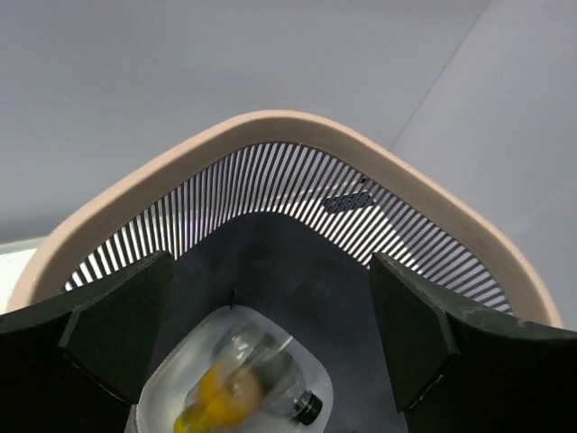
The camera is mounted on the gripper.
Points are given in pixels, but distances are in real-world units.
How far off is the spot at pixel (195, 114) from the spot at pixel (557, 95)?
436 millimetres
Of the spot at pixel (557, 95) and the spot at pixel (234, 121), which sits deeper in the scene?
the spot at pixel (557, 95)
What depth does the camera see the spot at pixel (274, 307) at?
446 millimetres
